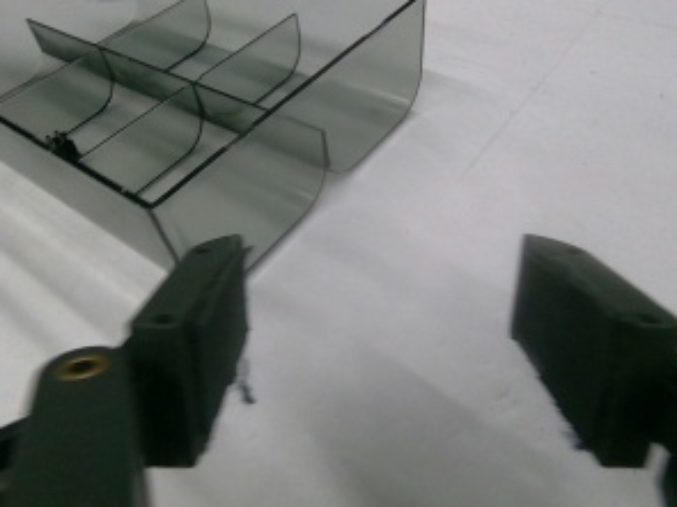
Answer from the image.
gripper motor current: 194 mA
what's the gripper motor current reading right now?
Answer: the gripper motor current is 194 mA.
The box at (x=141, y=108) further away than the point at (x=74, y=326)? Return a boolean.
Answer: true
Checking: how far is the box at (x=141, y=108) from the point at (x=508, y=418) (centimeters)?
Answer: The distance is about 19 centimeters.
How far back from the lens is the point at (x=636, y=464) (centimeters)?
Answer: Its depth is about 7 centimeters.
Let me know the depth of the point at (x=508, y=418). (Unit: centimeters)
Answer: Maybe 12 centimeters.
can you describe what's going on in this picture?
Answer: a gripper with two dark jaws is held open over a white surface. at the upper left there's a clear, smoky-looking plastic organizer split up by dividers, with a small black object in one of its sections.
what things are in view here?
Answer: there's a clear divided organizer, a small black object inside it, a white surface and the dark jaws of a gripper.
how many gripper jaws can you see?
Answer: two
